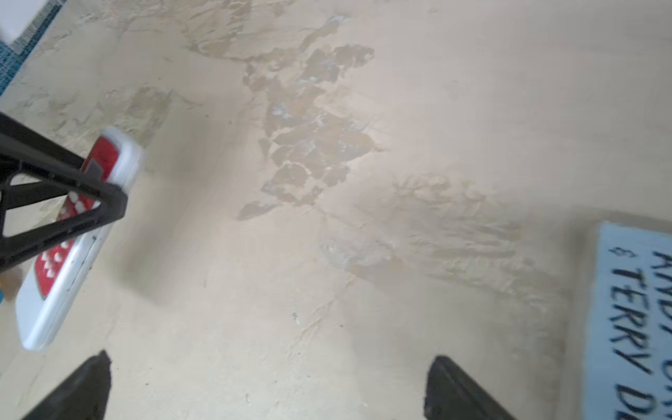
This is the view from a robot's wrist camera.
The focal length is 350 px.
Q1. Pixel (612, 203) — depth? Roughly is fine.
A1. 9 in.

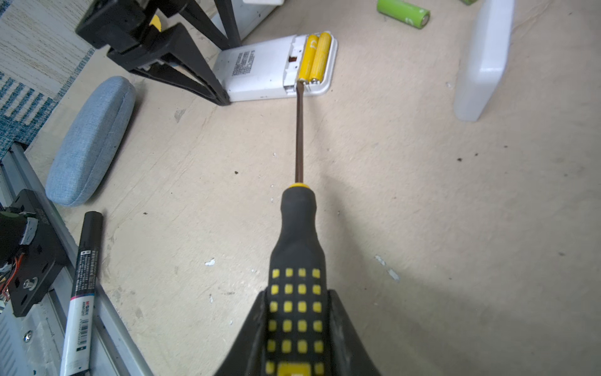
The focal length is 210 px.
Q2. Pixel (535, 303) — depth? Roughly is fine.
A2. 4 in.

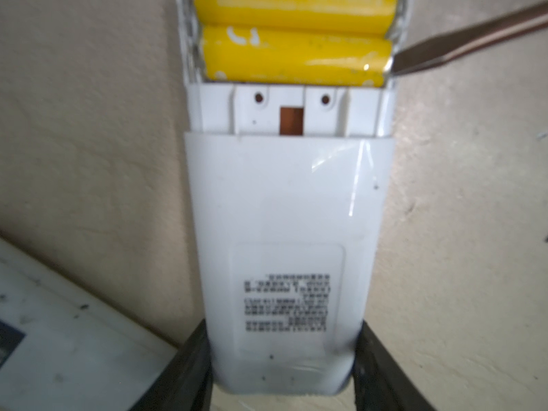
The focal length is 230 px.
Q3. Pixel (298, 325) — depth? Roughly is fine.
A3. 3 in.

